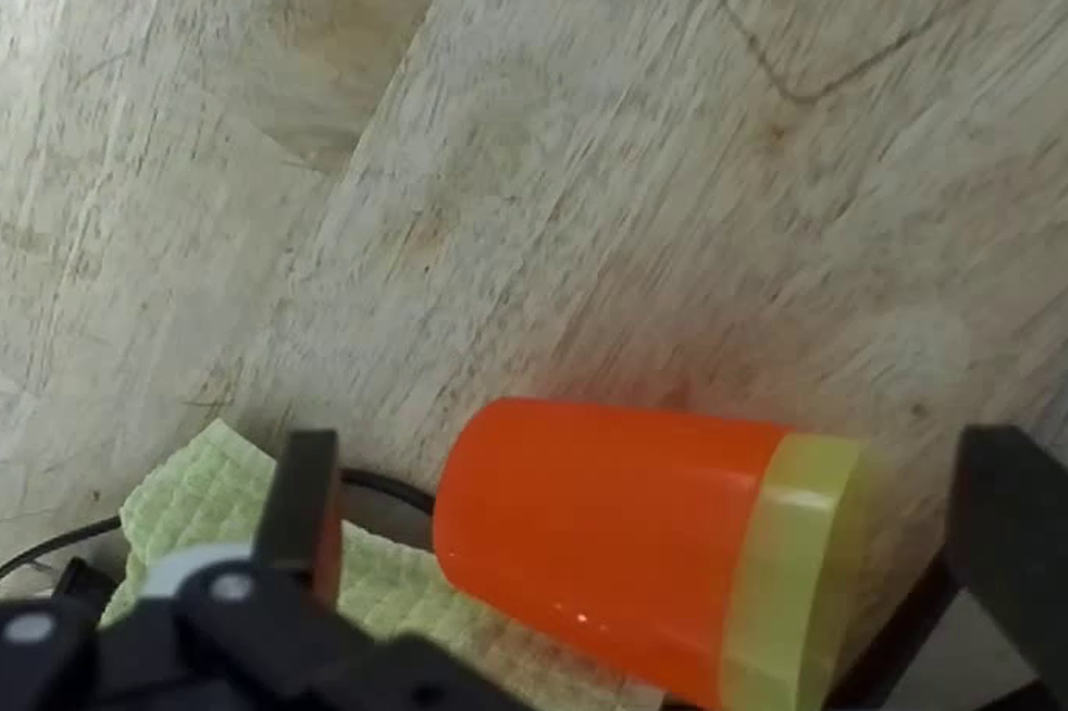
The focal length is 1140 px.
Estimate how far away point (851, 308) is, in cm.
30.1
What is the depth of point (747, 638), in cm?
25.2
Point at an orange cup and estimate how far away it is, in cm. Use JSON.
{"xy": [648, 528], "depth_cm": 26.8}
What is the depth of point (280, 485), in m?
0.140
